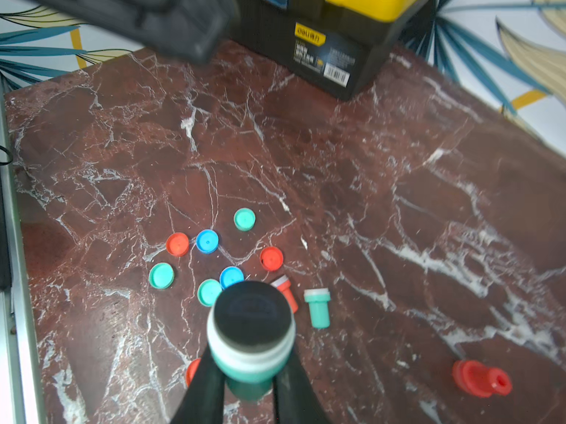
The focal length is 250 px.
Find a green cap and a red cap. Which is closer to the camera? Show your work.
Green cap: at (244, 217), depth: about 31.6 cm
Red cap: at (480, 380), depth: about 21.8 cm
Depths: 21.8 < 31.6
Answer: red cap
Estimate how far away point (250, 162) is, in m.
0.36
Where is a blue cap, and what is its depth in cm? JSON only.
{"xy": [235, 274], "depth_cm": 28.4}
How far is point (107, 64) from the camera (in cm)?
47.0
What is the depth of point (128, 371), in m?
0.24
